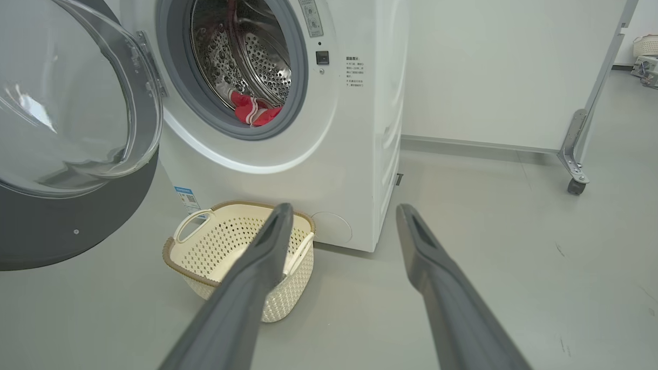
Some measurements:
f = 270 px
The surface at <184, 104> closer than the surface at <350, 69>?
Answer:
no
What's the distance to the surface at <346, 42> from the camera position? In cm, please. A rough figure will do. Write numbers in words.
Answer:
forty-three centimetres
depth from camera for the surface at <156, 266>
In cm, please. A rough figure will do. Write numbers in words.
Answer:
seventy-one centimetres
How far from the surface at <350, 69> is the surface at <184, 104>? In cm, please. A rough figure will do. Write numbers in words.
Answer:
forty centimetres
